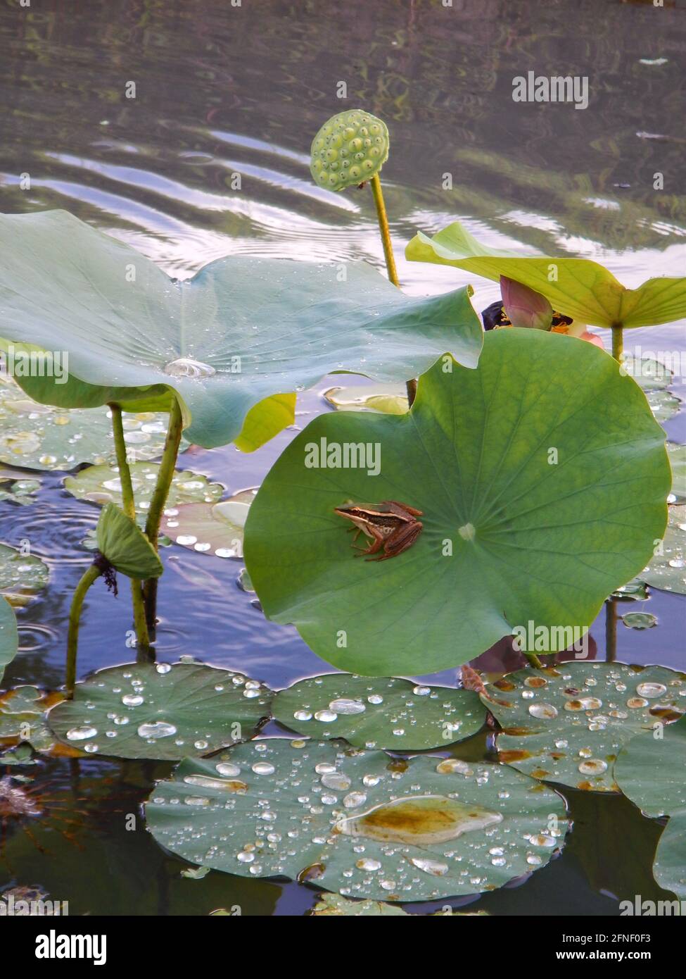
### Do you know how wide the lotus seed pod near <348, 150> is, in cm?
6.5 centimeters.

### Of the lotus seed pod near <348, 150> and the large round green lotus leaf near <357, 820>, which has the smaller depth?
The large round green lotus leaf.

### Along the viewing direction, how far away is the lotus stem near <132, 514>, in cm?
104.5 centimeters.

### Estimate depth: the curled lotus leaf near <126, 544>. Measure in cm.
95.7 centimeters.

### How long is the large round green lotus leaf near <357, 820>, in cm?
25.0 centimeters.

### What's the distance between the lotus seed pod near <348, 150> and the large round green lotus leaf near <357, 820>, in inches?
19.0 inches.

